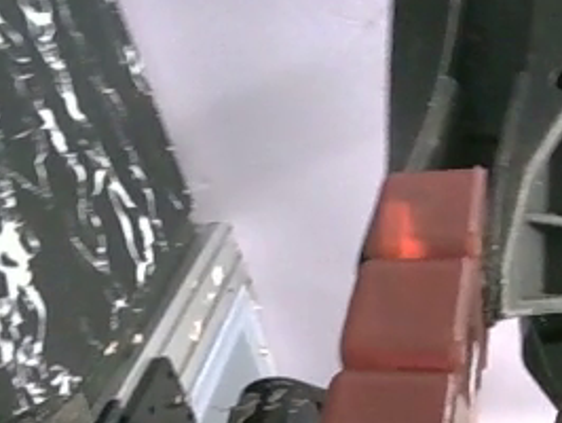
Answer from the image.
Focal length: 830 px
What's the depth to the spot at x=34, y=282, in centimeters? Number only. 48.1
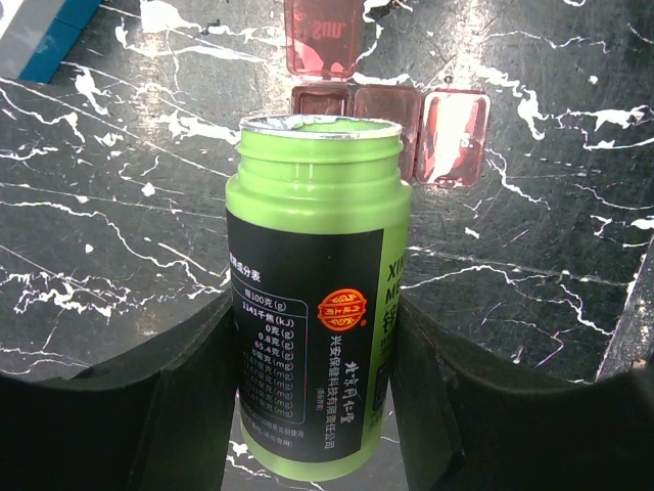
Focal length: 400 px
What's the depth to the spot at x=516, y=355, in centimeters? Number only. 22.2
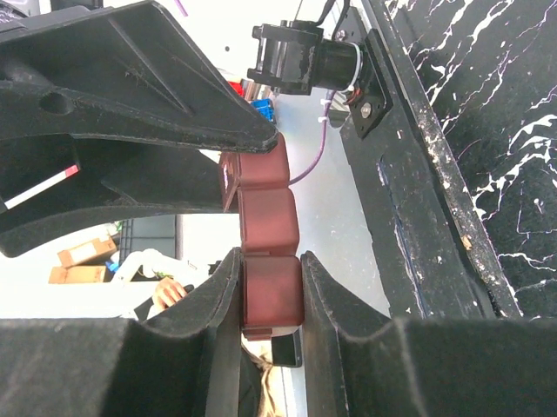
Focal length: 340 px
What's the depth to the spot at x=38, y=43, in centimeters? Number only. 12.4
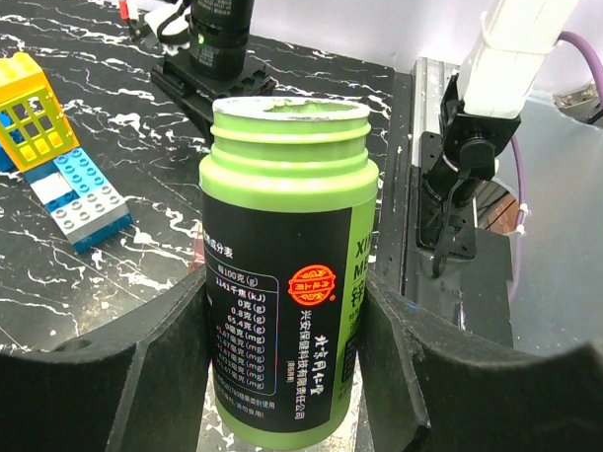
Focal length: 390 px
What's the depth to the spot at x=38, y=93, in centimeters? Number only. 34.7
